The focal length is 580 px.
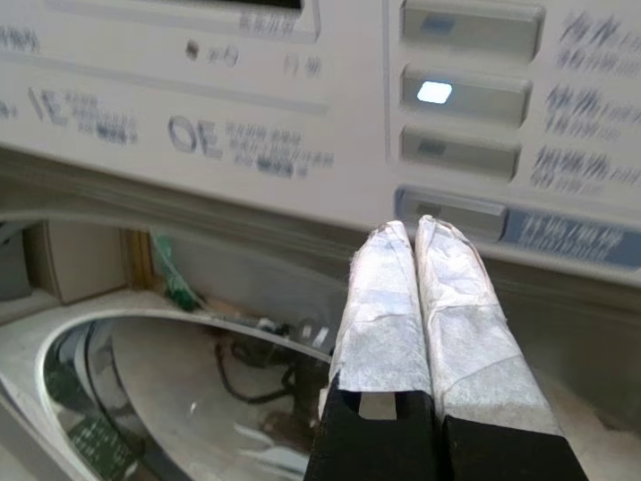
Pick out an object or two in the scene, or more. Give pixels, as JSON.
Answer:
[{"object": "lowest button", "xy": [450, 209]}]

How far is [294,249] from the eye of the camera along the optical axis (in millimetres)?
183

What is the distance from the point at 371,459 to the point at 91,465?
1.590ft

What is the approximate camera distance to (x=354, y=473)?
0.074m

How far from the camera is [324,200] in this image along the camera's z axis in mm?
166

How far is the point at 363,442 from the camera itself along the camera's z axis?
0.077 metres

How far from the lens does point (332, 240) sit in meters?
0.173

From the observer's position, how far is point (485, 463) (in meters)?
0.073

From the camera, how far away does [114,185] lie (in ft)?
0.660

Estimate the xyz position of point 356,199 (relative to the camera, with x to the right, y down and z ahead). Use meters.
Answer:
(0.010, -0.011, 0.163)

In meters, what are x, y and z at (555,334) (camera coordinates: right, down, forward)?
(0.067, 0.027, 0.159)

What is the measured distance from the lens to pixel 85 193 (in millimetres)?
213
